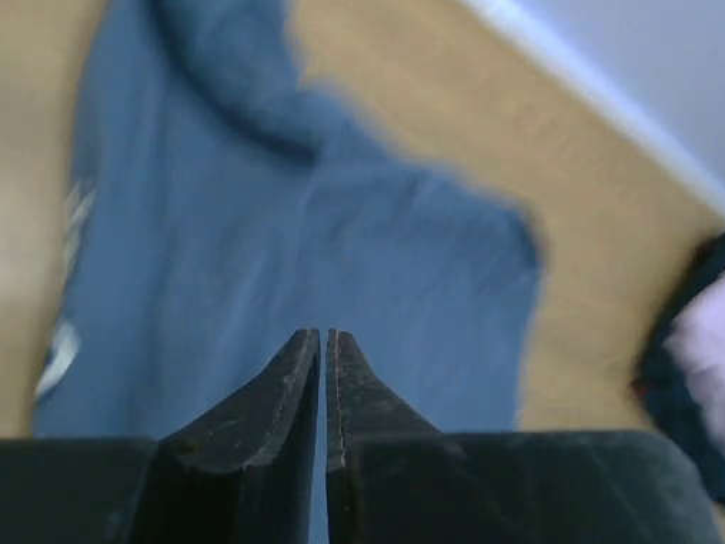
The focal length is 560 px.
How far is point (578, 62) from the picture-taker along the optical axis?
50.9cm

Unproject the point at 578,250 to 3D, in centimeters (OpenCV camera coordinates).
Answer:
(19.0, -1.9, 49.7)

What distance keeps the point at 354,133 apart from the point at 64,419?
0.237 m

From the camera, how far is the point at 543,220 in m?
0.472

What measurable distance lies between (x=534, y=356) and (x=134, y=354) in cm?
31.2

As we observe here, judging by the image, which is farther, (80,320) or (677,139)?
(677,139)

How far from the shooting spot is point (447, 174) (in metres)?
0.412

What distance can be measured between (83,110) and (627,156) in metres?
0.479

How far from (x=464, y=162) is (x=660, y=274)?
279mm

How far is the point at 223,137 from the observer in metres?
0.314

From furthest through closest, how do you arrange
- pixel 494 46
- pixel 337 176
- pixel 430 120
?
pixel 494 46, pixel 430 120, pixel 337 176

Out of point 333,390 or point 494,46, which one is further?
point 494,46

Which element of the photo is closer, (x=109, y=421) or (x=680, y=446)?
(x=109, y=421)

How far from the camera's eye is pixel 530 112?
46.8 cm

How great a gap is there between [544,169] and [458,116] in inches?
3.99

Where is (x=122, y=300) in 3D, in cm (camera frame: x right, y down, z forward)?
(-12.4, 1.5, 28.2)

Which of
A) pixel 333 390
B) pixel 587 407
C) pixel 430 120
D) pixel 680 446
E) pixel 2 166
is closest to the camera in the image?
pixel 333 390

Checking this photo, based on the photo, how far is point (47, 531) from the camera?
3.0 cm

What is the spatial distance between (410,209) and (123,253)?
18.9 centimetres

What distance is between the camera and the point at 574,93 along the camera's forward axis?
1.651ft

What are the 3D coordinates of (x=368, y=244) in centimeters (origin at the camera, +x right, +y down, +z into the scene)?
(0.4, -1.8, 37.1)

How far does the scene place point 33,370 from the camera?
0.850 feet

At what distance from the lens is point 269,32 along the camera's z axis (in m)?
0.335
